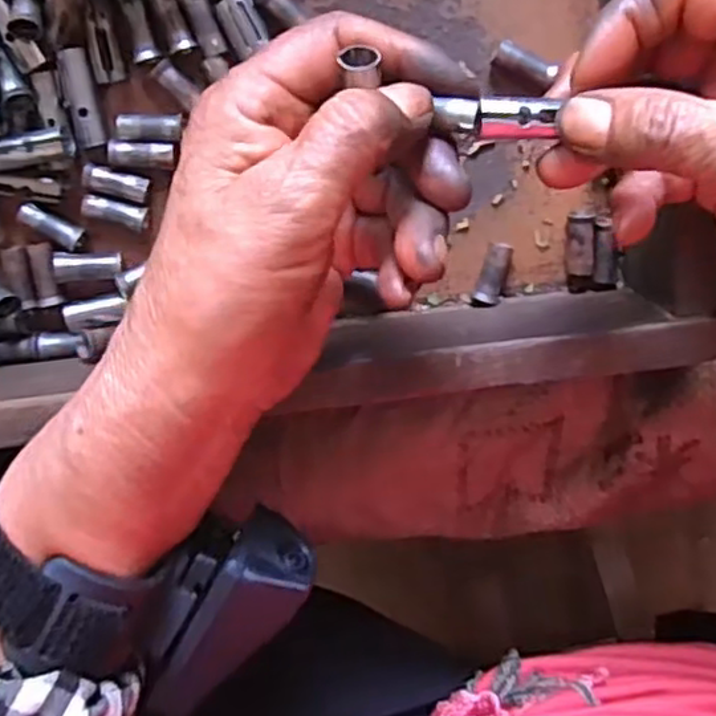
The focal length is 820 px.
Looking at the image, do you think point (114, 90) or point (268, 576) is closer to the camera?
point (268, 576)

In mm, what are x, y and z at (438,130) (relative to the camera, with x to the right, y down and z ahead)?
(23, -66, 228)

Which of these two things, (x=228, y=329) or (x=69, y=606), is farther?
(x=69, y=606)

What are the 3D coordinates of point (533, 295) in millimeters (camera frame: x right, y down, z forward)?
(73, -27, 335)

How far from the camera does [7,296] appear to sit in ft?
1.03

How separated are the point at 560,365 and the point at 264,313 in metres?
0.12

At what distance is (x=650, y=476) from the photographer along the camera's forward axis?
339 millimetres

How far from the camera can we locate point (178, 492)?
252mm

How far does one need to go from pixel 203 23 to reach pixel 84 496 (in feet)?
0.56

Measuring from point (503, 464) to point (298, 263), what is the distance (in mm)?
180

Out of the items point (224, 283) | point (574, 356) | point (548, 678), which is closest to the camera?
point (224, 283)

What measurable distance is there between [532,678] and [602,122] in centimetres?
28.1

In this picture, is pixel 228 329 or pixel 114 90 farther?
pixel 114 90

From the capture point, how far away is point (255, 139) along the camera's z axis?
0.721 feet

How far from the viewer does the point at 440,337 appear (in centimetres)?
29.9

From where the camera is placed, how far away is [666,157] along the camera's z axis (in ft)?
0.68

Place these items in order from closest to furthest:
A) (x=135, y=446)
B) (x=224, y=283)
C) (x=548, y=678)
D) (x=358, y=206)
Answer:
(x=224, y=283) < (x=135, y=446) < (x=358, y=206) < (x=548, y=678)

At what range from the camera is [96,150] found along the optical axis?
306 mm

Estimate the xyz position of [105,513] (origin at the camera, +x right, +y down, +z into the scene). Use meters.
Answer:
(-0.069, 0.041, 0.238)

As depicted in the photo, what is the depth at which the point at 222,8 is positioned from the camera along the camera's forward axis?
28.5cm

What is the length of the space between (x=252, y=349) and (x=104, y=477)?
54mm

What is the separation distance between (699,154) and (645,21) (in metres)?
0.04

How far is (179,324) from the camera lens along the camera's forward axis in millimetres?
216
